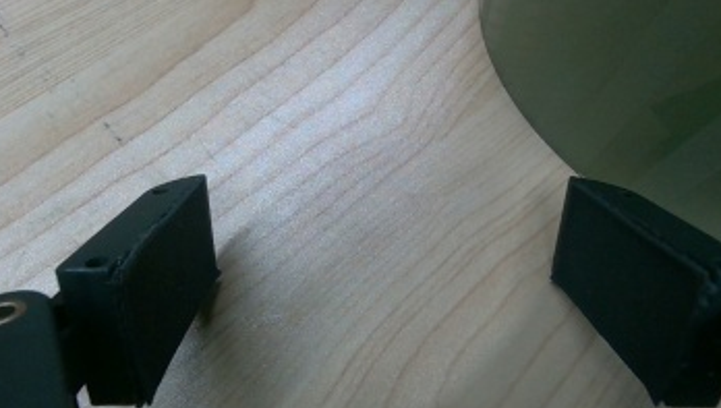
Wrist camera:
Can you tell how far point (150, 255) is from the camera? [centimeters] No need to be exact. Approximately 7cm.
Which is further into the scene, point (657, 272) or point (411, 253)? Point (411, 253).
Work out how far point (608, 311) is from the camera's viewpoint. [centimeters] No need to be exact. Approximately 8cm.
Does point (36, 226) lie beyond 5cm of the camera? Yes.
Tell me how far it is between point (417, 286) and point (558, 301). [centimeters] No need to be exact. Approximately 3cm.
